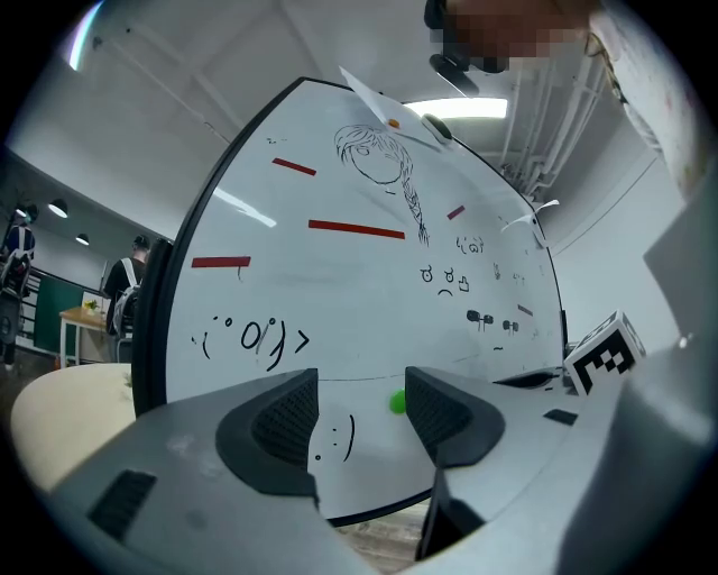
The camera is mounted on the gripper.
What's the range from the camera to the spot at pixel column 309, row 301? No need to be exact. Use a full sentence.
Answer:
Along the camera's viewing axis, the spot at pixel column 309, row 301 is 6 in out.
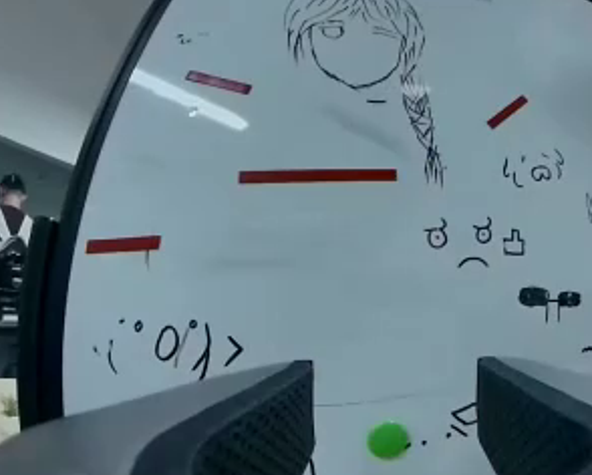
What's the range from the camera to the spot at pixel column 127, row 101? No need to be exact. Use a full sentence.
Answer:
Along the camera's viewing axis, the spot at pixel column 127, row 101 is 10 in out.
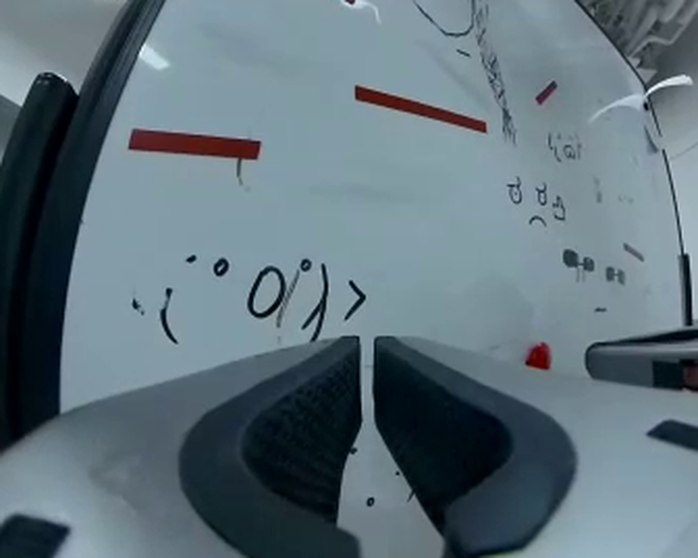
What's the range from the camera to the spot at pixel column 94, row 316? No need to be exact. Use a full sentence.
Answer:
Along the camera's viewing axis, the spot at pixel column 94, row 316 is 5 in out.
